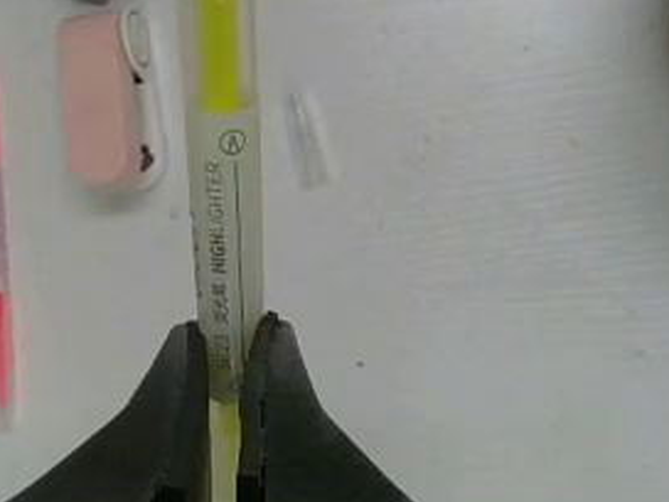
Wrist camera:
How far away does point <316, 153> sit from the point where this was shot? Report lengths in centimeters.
approx. 35.3 cm
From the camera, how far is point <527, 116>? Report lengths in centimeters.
approx. 34.4 cm
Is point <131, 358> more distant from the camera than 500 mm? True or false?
false
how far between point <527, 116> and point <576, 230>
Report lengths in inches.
approx. 1.7 in
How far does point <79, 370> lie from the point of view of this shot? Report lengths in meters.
approx. 0.371 m
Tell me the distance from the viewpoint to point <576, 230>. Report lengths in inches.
approx. 13.6 in
